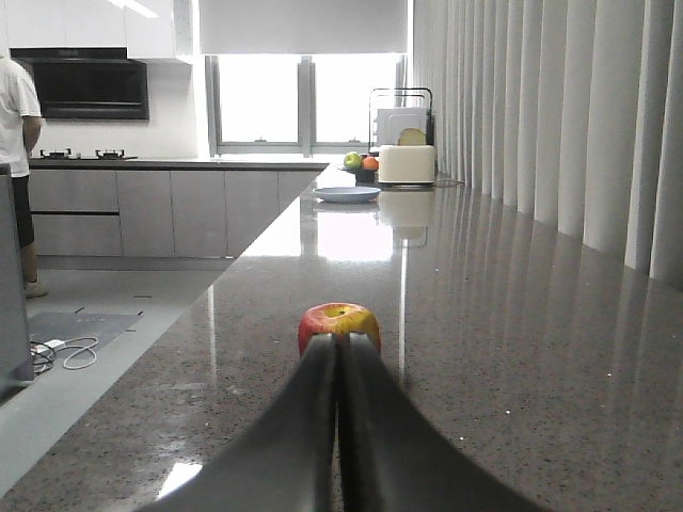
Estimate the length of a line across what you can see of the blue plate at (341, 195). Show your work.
Real size ≈ 19.9 cm
Endpoints: (317, 195), (378, 195)
Size in the image = 378 - 317 = 61 px
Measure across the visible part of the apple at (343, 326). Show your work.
Real size ≈ 6.8 cm
Endpoints: (298, 329), (378, 325)
Size in the image = √((378 - 298)² + (329 - 325)²) = 80 px
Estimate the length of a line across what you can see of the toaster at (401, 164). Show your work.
Real size ≈ 22.8 cm
Endpoints: (379, 164), (434, 164)
Size in the image = 434 - 379 = 55 px
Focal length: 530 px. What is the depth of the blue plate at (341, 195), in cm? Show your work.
Distance from the camera = focal length × real size / size in the image = 530 × 19.9 / 61 = 172.9 cm
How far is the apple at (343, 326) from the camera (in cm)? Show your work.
Distance from the camera = focal length × real size / size in the image = 530 × 6.8 / 80 = 45.0 cm
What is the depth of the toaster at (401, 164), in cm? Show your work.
Distance from the camera = focal length × real size / size in the image = 530 × 22.8 / 55 = 219.7 cm
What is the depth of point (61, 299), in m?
3.544
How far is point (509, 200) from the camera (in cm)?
158.6
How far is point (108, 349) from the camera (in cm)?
272.1
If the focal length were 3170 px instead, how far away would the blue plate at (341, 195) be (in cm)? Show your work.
Distance from the camera = focal length × real size / size in the image = 3170 × 19.9 / 61 = 1034.1 cm
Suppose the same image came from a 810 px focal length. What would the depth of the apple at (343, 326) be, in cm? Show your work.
Distance from the camera = focal length × real size / size in the image = 810 × 6.8 / 80 = 68.8 cm
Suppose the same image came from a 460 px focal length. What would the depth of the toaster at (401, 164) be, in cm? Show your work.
Distance from the camera = focal length × real size / size in the image = 460 × 22.8 / 55 = 190.7 cm
